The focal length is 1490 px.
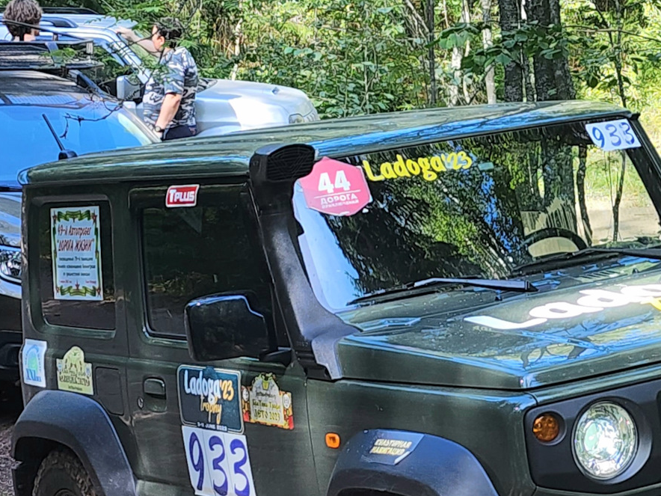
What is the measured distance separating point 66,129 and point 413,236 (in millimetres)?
5678

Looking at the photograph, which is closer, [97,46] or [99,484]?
[99,484]

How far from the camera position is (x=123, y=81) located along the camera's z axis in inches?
432

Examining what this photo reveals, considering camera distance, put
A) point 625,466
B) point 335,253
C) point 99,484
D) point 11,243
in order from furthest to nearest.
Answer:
point 11,243, point 99,484, point 335,253, point 625,466

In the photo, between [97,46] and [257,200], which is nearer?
[257,200]

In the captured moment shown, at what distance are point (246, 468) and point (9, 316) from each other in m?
4.41

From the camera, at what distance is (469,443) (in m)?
3.99

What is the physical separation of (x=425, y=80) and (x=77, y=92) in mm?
8198

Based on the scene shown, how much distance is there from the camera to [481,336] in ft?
14.0

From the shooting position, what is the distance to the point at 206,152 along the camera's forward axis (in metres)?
5.25

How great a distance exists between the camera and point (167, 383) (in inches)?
211

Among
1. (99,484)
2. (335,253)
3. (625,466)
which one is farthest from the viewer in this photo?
(99,484)

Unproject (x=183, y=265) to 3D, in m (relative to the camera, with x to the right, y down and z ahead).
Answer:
(-0.51, 0.06, 5.29)

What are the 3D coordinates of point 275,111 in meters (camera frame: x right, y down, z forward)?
(-0.40, -1.01, 11.22)

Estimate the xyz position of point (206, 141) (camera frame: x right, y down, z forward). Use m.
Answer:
(-0.46, -0.40, 5.67)

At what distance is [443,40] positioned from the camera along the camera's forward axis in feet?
29.9

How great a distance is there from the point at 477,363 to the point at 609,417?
1.25 ft

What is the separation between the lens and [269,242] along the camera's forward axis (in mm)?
4778

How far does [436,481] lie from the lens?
13.2 feet

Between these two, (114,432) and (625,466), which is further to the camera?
(114,432)

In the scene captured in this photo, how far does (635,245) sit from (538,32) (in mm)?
3511

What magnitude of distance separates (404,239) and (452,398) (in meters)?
0.92

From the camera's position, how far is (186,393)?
5.25m
